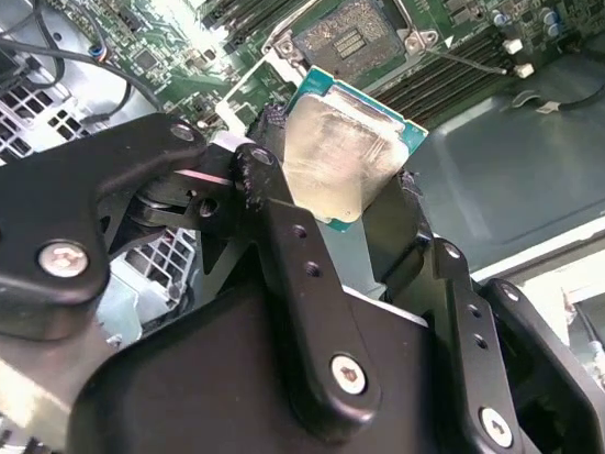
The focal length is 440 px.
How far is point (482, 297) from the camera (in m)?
0.112
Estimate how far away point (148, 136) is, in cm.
9.6
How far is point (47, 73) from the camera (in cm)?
32.7
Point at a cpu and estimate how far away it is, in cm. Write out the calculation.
Position in the image: (340, 151)
Edges: (286, 123), (386, 182)
Apparent size = √((386 - 286)² + (182 - 123)²) = 116 px
Real size ≈ 4.1 cm
Depth = focal length · real size / apparent size = 440 · 4.1 / 116 = 15.6 cm
